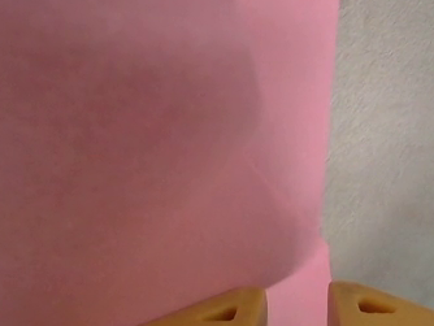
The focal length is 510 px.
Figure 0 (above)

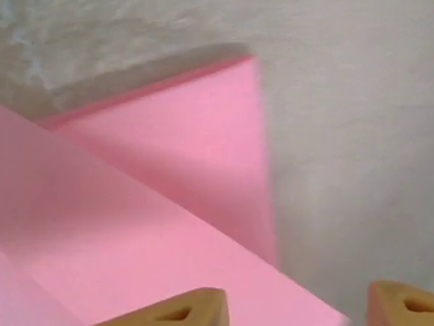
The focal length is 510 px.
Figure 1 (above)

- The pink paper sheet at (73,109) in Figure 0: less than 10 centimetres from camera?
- yes
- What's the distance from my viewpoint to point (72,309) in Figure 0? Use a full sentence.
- The camera is separated from point (72,309) in Figure 0 by 7.1 centimetres.
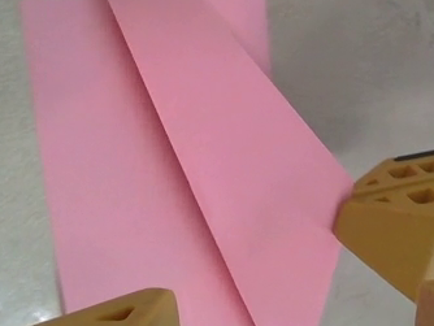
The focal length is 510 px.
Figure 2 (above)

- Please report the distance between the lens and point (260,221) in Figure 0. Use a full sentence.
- Point (260,221) in Figure 0 sits 9.2 centimetres from the camera.
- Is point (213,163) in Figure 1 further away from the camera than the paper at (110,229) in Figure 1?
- yes
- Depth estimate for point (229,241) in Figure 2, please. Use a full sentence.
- As far as I can tell, point (229,241) in Figure 2 is 18.3 centimetres from the camera.
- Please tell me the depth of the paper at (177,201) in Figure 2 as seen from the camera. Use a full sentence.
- Relative to the camera, the paper at (177,201) in Figure 2 sits at a depth of 18.4 centimetres.
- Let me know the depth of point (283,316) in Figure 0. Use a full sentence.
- The distance between the lens and point (283,316) in Figure 0 is 10.8 centimetres.
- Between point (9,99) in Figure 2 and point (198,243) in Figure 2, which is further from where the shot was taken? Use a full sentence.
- Of the two, point (198,243) in Figure 2 and point (9,99) in Figure 2, the farther is point (198,243) in Figure 2.
